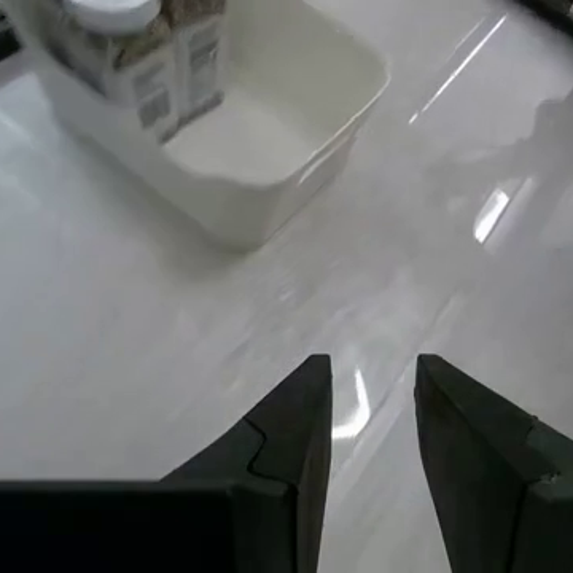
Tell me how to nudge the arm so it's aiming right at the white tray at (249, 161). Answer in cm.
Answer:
6.6cm to the left / 1.9cm up
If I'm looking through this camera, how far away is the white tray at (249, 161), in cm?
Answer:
34.5cm
